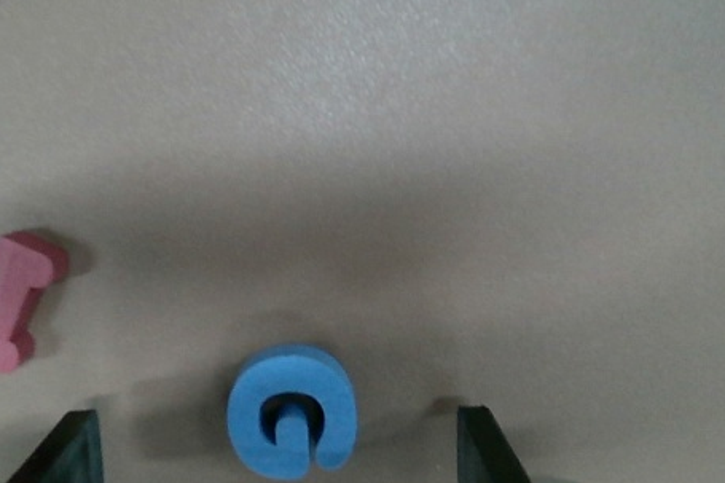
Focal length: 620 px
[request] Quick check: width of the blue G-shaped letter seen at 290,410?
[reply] 3.2 cm
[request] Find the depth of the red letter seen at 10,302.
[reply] 14.5 cm
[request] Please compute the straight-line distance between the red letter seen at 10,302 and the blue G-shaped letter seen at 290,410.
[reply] 7.2 cm
